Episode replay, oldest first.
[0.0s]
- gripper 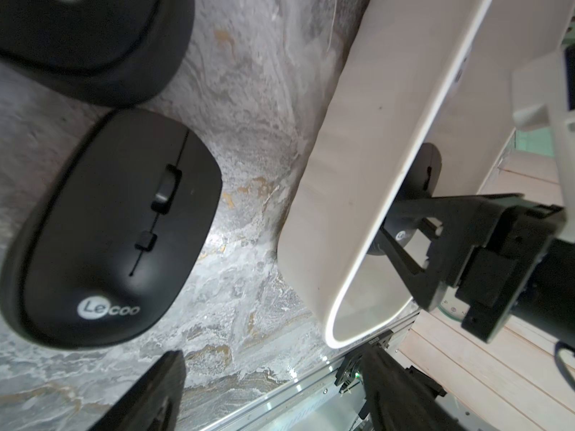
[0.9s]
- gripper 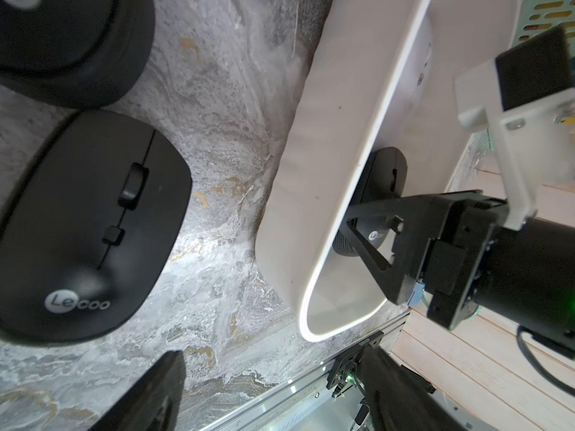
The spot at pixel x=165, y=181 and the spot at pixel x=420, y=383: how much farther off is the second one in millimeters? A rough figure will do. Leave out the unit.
323
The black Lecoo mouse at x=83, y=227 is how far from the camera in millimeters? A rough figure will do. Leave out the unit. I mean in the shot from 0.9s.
81
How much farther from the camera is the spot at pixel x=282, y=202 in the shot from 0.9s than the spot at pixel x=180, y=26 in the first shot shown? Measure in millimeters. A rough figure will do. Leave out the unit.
78
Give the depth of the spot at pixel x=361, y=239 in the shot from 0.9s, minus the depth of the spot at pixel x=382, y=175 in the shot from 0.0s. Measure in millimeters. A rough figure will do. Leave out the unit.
64
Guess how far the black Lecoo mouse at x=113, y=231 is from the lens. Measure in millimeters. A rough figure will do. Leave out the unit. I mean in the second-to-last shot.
78
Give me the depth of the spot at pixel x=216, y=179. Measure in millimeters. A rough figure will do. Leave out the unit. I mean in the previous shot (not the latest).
107
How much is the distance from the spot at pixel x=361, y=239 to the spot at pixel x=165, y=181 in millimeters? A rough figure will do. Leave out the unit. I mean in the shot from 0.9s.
131
